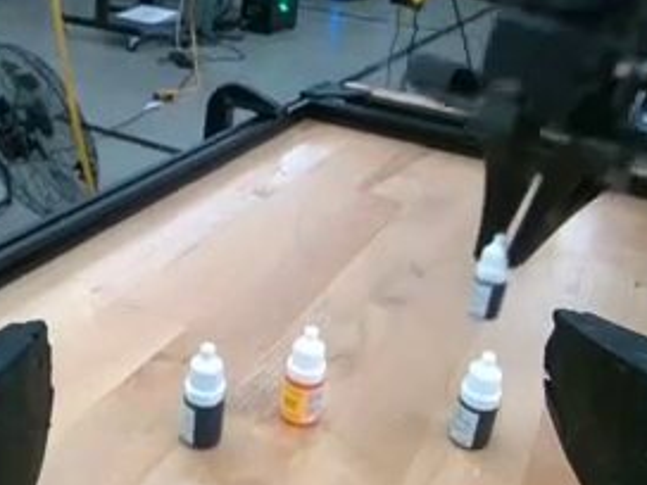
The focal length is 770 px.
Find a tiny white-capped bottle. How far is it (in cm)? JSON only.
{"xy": [493, 267], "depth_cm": 42.8}
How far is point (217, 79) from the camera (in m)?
3.25
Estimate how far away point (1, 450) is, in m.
0.09
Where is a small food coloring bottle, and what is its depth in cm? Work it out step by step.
Location: (308, 350)
Edges: (300, 424), (307, 326)
Apparent span = √((307 − 300)² + (424 − 326)²) = 98 px
Physical span ≈ 4.7 cm
Depth = focal length × physical span ÷ apparent span = 770 × 4.7 ÷ 98 = 36.9 cm
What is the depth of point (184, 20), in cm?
367.2
